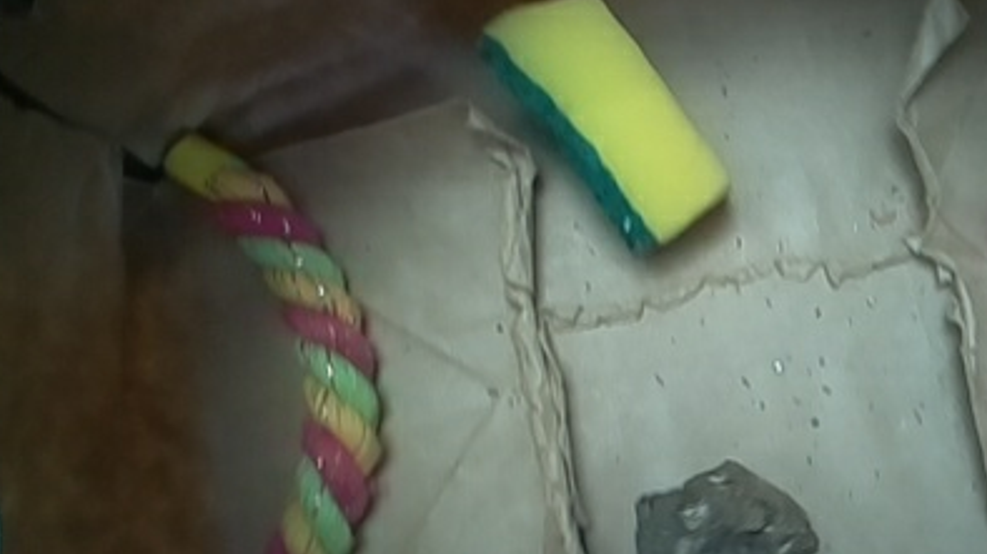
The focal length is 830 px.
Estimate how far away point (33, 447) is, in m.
0.17
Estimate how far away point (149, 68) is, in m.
0.18
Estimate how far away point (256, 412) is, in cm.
21.5
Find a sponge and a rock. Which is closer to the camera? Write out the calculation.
Sponge: pixel (562, 53), depth ≈ 18.6 cm
Rock: pixel (730, 512), depth ≈ 20.9 cm
Compare the depths: 18.6 < 20.9
Closer: sponge
